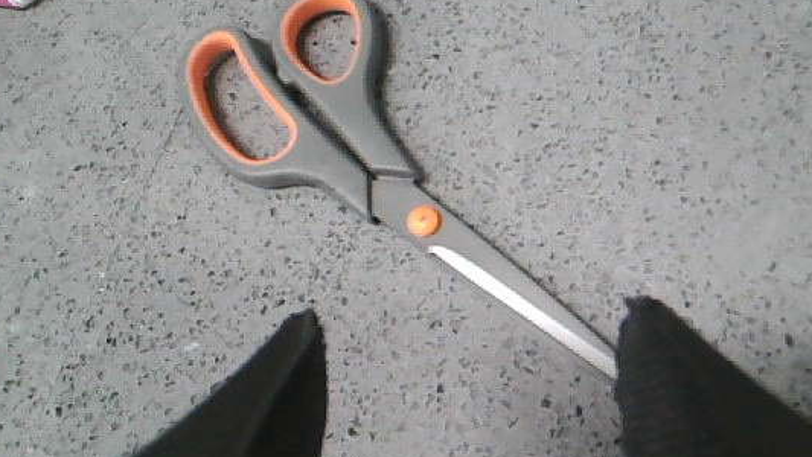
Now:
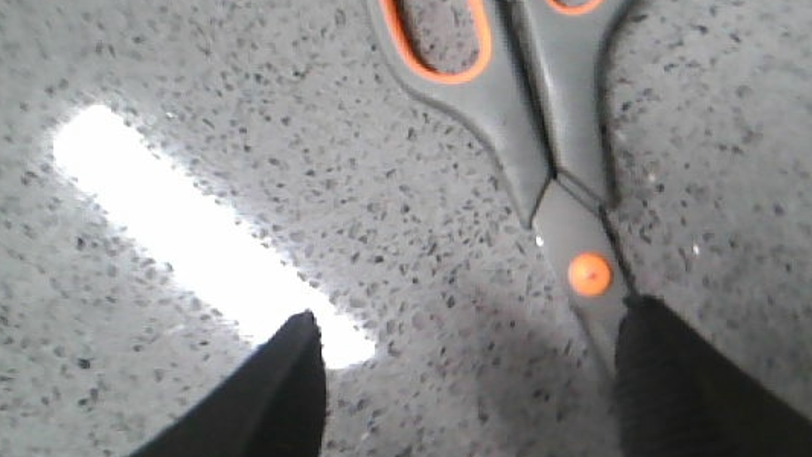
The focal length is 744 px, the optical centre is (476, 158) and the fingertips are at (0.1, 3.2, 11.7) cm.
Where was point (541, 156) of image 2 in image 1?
[356, 167]
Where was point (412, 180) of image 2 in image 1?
[284, 239]
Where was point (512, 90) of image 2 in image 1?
[320, 141]
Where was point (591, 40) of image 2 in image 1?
[358, 87]
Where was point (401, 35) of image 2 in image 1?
[236, 151]
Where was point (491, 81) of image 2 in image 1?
[303, 142]
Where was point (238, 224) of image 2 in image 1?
[170, 335]
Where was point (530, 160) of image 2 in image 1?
[349, 173]
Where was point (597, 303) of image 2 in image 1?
[439, 238]
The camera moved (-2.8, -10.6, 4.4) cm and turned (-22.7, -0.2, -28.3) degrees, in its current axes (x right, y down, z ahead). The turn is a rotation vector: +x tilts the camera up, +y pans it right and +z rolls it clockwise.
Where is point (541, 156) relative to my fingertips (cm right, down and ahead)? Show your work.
Same point in image 1: (356, 167)
Lens distortion: small
Without the rotation = (356, 167) rotated by (22.7, 0.2, 28.3) degrees = (435, -196)
Parallax in y = -196 - 156 = -352 px
Pixels from centre = -196 - 158 = -354 px
Depth = (focal length * move down - pixels from centre * move ahead) / parallax = (744 * (-10.6) - (-354) * 4.4) / (-352) = (-7886.4 - (-1557.6)) / (-352) = -6328.8 / (-352) = 18.0 cm
Right of the camera = (x - centre x) * depth / focal length = (541 - 476) * 18.0 / 744 = 1.6 cm
Down from the camera = (y - centre y) * depth / focal length = (156 - 158) * 18.0 / 744 = 0.0 cm
Offset = (right, down, depth) - fingertips = (1.6, 0.0, 18.0) - (0.1, 3.2, 11.7) = (1.5, -3.2, 6.3) cm
If I closed now, would that point be between the fingertips? no
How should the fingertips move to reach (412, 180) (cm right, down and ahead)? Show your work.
Same point in image 1: (284, 239)
Lens distortion: small
Without the rotation = (284, 239) rotated by (22.7, 0.2, 28.3) degrees = (334, -159)
Parallax in y = -159 - 180 = -339 px
Pixels from centre = -159 - 158 = -317 px
Depth = (focal length * move down - pixels from centre * move ahead) / parallax = (744 * (-10.6) - (-317) * 4.4) / (-339) = (-7886.4 - (-1394.8)) / (-339) = -6491.6 / (-339) = 19.1 cm
Right of the camera = (x - centre x) * depth / focal length = (412 - 476) * 19.1 / 744 = -1.6 cm
Down from the camera = (y - centre y) * depth / focal length = (180 - 158) * 19.1 / 744 = 0.6 cm
Offset = (right, down, depth) - fingertips = (-1.6, 0.6, 19.1) - (0.1, 3.2, 11.7) = (-1.7, -2.6, 7.4) cm
If I closed now, would that point be between the fingertips? no
